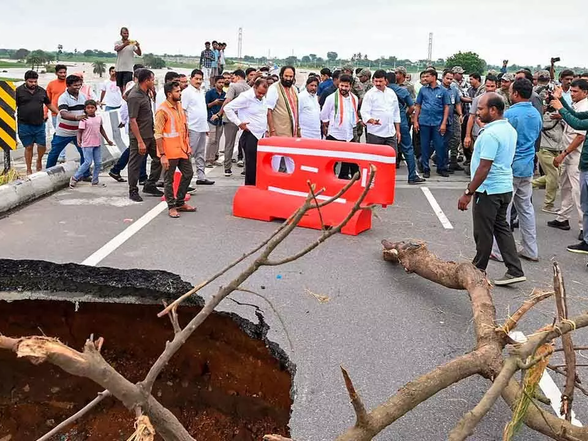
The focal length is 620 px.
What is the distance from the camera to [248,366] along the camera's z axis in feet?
16.1

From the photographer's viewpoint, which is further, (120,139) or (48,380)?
(120,139)

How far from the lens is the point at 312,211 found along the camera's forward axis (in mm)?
7760

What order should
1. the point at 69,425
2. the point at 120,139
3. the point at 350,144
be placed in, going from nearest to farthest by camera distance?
the point at 69,425
the point at 350,144
the point at 120,139

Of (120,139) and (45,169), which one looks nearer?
(45,169)

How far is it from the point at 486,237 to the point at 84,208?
17.0 ft

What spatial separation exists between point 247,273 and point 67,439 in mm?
3896

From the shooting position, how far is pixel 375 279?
5967 millimetres

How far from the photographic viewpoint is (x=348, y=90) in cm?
1015

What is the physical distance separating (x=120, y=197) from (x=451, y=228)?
15.3 feet

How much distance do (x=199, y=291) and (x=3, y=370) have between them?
2.26 m

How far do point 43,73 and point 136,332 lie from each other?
3086 centimetres

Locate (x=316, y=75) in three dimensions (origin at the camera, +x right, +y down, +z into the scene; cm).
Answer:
(39, -258, 1117)

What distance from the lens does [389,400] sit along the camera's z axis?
314cm

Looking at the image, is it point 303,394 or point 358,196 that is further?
point 358,196

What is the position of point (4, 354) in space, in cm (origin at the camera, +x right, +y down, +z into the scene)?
(-277, 128, 583)

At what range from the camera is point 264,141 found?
828cm

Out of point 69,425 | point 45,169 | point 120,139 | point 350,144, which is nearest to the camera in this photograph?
point 69,425

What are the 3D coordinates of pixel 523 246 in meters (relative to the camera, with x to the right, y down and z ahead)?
(2.46, 0.28, 6.89)

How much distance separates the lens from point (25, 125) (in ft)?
31.8

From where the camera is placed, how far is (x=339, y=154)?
7730 mm

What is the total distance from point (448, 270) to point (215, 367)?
216 centimetres

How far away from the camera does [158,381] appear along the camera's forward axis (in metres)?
5.50
